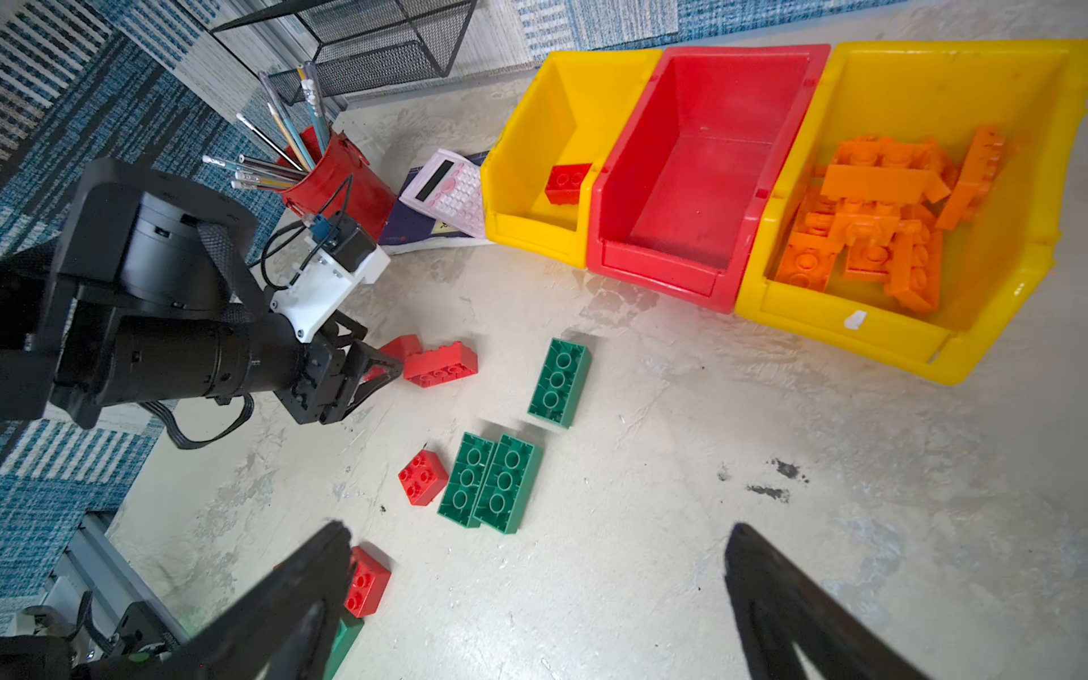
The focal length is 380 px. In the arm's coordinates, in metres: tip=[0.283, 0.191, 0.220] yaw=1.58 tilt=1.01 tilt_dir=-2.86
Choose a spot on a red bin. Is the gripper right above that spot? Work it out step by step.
Red bin: pixel (695, 194)
Where the gripper would land: (650, 550)
Gap right in the picture: about 0.078 m
Gap up in the picture: about 0.266 m
Picture right, in the arm's axes = (cos(yaw), sin(yaw)) = (cos(1.58), sin(1.58)) = (-0.009, 1.000)
Picture up, in the arm's axes = (-sin(yaw), cos(yaw)) = (-1.000, -0.009)
Move = gap right * picture right + gap up * picture up = 0.078 * (-0.009, 1.000) + 0.266 * (-1.000, -0.009) = (-0.267, 0.076) m
New position = tip + move = (0.283, 0.191) + (-0.267, 0.076) = (0.016, 0.267) m
Length of the move = sqrt((-0.267)^2 + 0.076^2) = 0.278 m
Lined up (within 0.02 m)? 0.278 >= 0.02, so no
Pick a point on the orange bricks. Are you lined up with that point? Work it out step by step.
Orange bricks: pixel (871, 236)
Where the gripper would land: (650, 550)
Gap right in the picture: about 0.162 m
Gap up in the picture: about 0.160 m
Picture right, in the arm's axes = (cos(yaw), sin(yaw)) = (cos(1.58), sin(1.58)) = (-0.009, 1.000)
Picture up, in the arm's axes = (-sin(yaw), cos(yaw)) = (-1.000, -0.009)
Move = gap right * picture right + gap up * picture up = 0.162 * (-0.009, 1.000) + 0.160 * (-1.000, -0.009) = (-0.161, 0.161) m
New position = tip + move = (0.283, 0.191) + (-0.161, 0.161) = (0.122, 0.352) m
Length of the move = sqrt((-0.161)^2 + 0.161^2) = 0.228 m
Lined up (within 0.02 m)? 0.228 >= 0.02, so no
